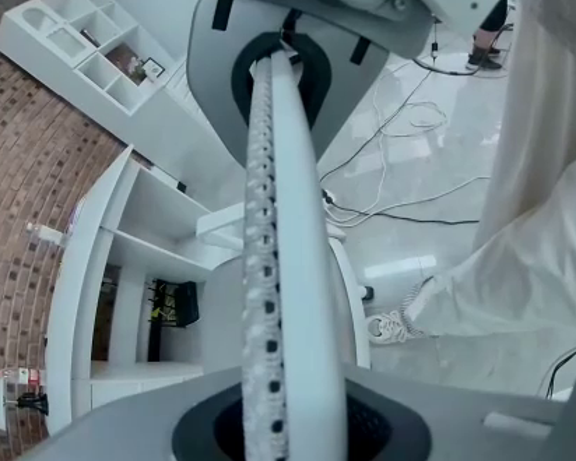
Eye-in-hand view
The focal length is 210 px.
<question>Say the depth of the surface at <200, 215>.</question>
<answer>Maybe 1142 mm.</answer>
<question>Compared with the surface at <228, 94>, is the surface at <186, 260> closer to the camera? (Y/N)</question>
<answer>N</answer>
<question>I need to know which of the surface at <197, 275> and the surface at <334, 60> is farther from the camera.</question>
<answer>That's the surface at <197, 275>.</answer>
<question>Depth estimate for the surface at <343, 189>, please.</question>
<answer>About 1060 mm from the camera.</answer>
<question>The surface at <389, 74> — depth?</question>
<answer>The surface at <389, 74> sits about 1315 mm away.</answer>
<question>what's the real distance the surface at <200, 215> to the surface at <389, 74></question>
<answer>1647 mm</answer>
